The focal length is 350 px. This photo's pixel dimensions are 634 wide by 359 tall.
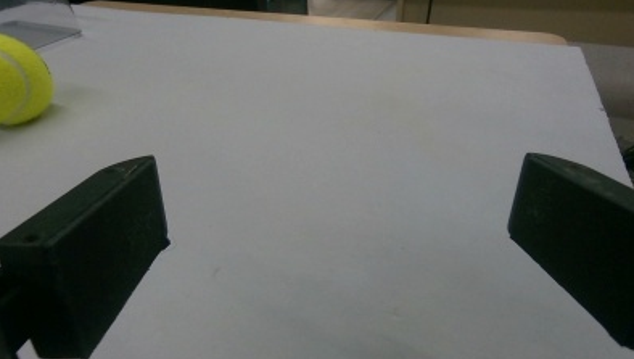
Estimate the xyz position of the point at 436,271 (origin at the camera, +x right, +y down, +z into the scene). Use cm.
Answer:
(5.1, 3.9, 15.0)

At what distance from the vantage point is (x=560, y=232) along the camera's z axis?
0.250ft

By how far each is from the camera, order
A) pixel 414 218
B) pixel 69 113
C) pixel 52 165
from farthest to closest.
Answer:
1. pixel 69 113
2. pixel 52 165
3. pixel 414 218

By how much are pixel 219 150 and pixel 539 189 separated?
18.7 centimetres

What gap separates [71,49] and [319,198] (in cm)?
39.5

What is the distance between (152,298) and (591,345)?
168 mm

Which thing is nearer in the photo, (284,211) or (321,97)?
(284,211)

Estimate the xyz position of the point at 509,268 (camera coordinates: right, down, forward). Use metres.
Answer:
(0.081, 0.038, 0.149)

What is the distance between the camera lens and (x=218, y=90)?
0.293 meters

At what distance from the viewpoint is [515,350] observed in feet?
0.408

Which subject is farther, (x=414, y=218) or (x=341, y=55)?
(x=341, y=55)

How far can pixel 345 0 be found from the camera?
3022mm

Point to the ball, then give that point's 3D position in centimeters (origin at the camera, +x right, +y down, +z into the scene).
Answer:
[8,78], at (-21.4, -7.0, 23.5)

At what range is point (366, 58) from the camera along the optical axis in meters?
0.321

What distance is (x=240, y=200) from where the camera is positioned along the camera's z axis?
0.190 metres

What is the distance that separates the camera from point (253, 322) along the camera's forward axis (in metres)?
0.137

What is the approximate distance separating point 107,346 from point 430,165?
0.178 metres

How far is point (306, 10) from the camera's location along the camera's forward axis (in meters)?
2.043
